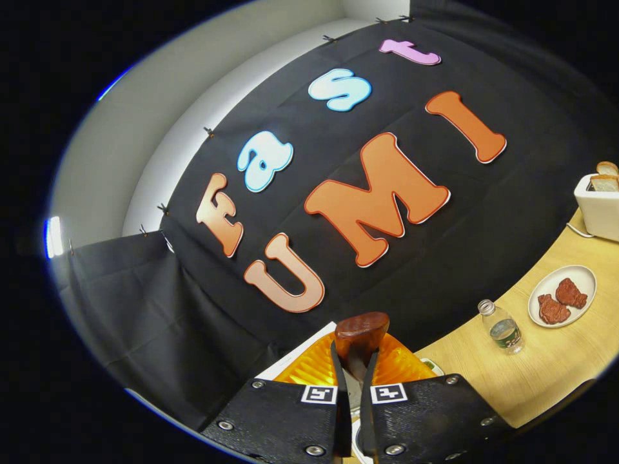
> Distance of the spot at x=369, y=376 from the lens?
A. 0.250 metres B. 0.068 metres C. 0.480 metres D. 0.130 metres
B. 0.068 metres
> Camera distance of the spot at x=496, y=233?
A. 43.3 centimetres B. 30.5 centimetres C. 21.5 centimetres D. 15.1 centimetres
A. 43.3 centimetres
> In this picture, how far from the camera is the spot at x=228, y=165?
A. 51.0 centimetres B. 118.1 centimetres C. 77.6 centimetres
C. 77.6 centimetres
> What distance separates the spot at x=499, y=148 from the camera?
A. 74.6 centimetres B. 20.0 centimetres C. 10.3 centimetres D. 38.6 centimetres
D. 38.6 centimetres
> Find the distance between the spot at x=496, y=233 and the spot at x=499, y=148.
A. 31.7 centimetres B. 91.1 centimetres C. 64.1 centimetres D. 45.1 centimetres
A. 31.7 centimetres
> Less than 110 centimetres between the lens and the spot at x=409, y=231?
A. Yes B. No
A. Yes
